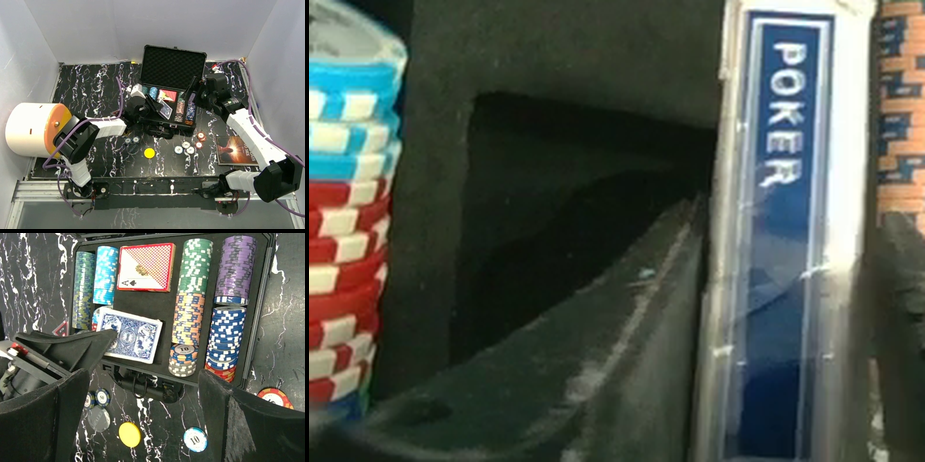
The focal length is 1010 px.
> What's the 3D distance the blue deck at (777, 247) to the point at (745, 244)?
0.4cm
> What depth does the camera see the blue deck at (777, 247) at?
13.1cm
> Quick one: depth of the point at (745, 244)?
13.2cm
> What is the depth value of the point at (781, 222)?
13.1cm
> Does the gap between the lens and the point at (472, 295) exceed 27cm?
no
